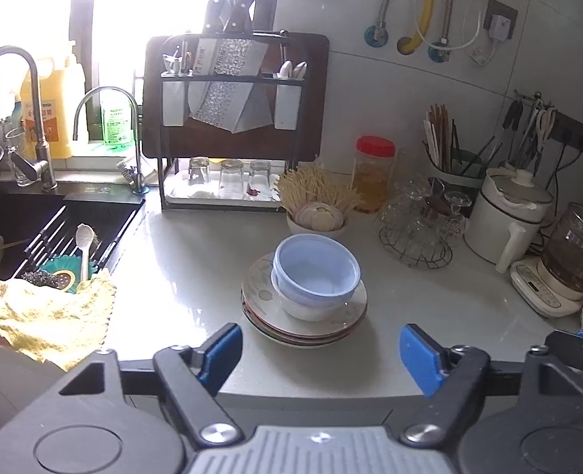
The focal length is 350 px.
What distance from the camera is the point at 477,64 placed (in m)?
0.701

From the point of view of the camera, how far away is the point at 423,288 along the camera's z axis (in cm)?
61.7

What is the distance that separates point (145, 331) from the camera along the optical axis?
46.8cm

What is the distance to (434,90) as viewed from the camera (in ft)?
2.459

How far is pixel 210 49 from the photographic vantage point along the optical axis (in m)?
0.565

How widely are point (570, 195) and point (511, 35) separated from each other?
59.8cm

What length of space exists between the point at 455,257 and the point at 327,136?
0.415 meters

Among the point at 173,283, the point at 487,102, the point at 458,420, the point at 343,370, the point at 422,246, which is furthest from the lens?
the point at 487,102

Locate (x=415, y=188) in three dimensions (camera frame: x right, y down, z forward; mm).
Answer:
(243, -98, 654)

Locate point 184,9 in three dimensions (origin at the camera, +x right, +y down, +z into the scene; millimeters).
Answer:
(-283, -574, 713)

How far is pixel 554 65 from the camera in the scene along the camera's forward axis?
0.671 m

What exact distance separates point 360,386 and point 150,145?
662 mm

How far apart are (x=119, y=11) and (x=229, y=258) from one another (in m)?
0.759

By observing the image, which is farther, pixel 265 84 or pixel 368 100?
pixel 368 100

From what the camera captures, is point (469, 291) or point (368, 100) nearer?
point (469, 291)

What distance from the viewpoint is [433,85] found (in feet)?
2.439

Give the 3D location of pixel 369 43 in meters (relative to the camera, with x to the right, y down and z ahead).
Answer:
(0.168, -0.444, 0.695)

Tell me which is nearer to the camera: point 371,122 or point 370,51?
point 370,51

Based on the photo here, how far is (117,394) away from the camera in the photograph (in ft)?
0.225

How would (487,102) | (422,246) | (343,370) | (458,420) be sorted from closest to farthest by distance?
(458,420) → (343,370) → (422,246) → (487,102)

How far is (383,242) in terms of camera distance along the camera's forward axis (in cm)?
72.1

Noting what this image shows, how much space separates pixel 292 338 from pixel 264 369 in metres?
0.058

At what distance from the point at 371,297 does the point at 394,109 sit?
0.473m
